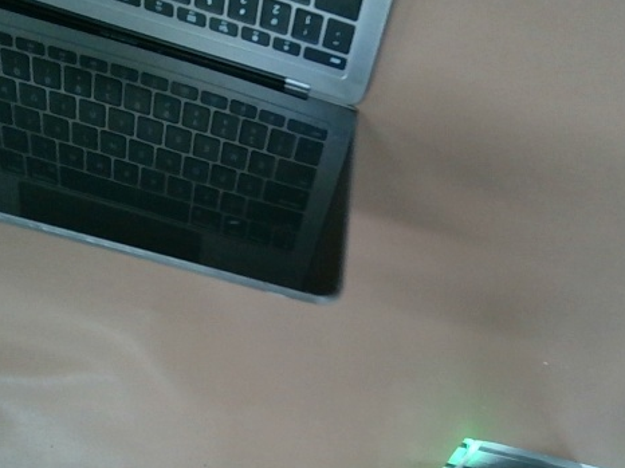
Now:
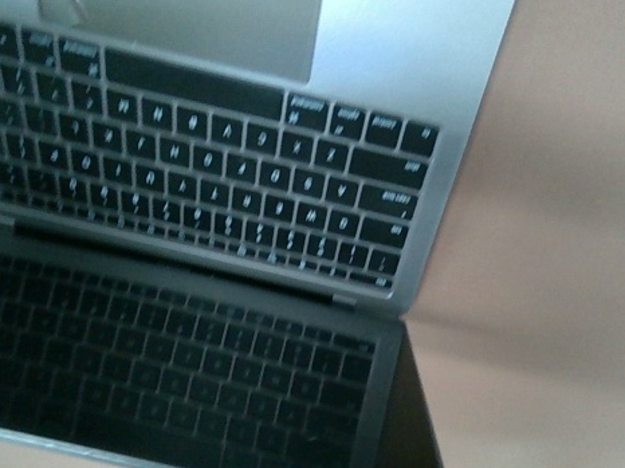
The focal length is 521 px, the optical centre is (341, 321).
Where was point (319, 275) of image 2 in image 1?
[273, 51]
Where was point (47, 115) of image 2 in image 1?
out of view
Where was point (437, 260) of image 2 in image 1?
[392, 41]
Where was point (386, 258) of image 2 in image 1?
[342, 30]
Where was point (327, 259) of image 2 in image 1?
[281, 31]
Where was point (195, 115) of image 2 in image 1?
out of view
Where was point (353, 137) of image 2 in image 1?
out of view
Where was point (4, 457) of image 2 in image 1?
out of view
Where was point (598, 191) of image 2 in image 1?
out of view
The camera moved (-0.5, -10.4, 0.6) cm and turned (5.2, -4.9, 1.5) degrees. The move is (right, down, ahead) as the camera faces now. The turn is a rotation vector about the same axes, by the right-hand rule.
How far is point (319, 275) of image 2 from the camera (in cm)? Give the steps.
In image 1: (273, 51)
Lens distortion: small
Corrected for the turn = (273, 51) rotated by (-5.2, 4.9, -1.5) degrees = (314, 111)
Shift in y = 111 - 275 = -164 px
Pixels from centre = 111 - 321 = -210 px
Depth = (focal length × move down - pixels from centre × move ahead) / shift = (521 × (-10.4) - (-210) × 0.6) / (-164) = (-5418.4 - (-126)) / (-164) = -5292.4 / (-164) = 32.3 cm
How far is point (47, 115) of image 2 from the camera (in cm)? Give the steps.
In image 1: out of view, so can't triangulate
Depth by eye ≈ 28.0 cm
